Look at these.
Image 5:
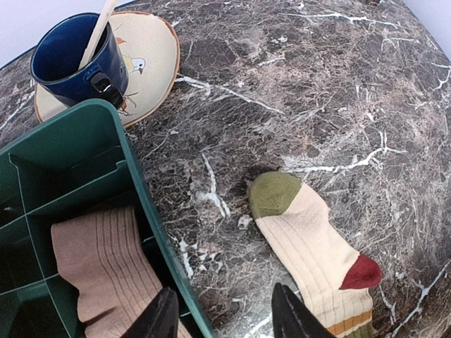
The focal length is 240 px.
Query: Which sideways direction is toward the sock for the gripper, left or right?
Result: Left.
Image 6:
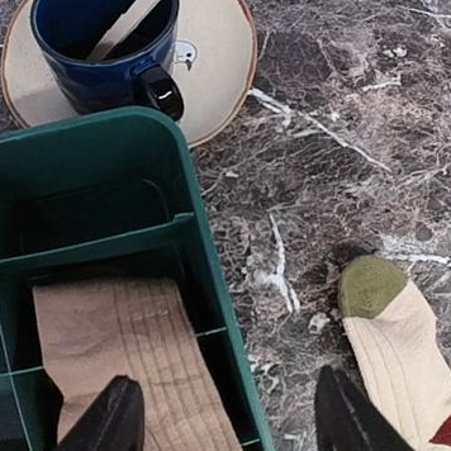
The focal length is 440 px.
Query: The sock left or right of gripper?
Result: Right.
